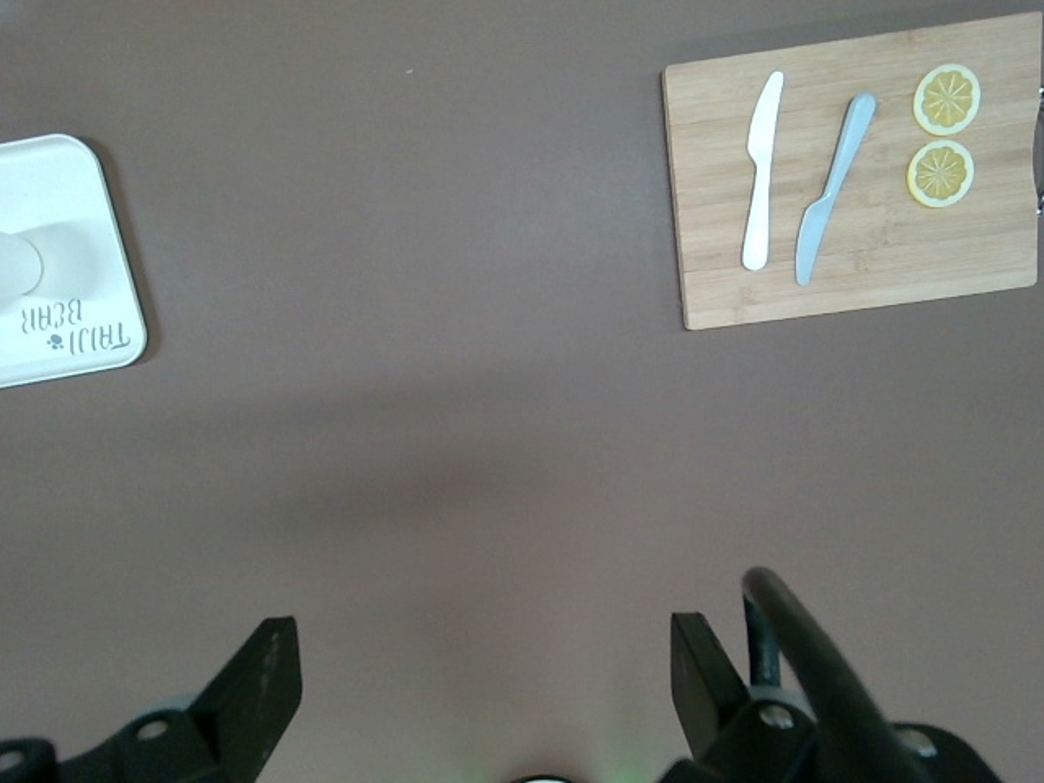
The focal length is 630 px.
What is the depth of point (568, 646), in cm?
66.9
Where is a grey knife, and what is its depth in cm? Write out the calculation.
Location: (865, 105)
Opposite edges: (796, 274), (866, 93)
Apparent span = sqrt((866 - 796)^2 + (274 - 93)^2) = 194 px
Physical span ≈ 16.7 cm
Depth = focal length * physical span / apparent span = 630 * 16.7 / 194 = 54.2 cm
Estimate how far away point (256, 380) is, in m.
0.62
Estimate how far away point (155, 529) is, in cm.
65.3
